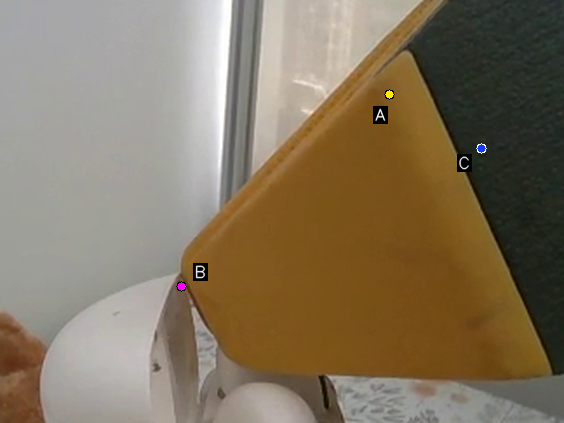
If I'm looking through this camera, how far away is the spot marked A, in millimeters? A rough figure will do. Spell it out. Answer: sixty-nine millimetres
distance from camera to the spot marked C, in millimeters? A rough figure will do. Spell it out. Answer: sixty-nine millimetres
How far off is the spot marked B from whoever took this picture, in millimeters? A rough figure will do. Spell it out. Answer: ninety-nine millimetres
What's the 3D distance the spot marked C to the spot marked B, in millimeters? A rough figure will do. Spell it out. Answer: forty-nine millimetres
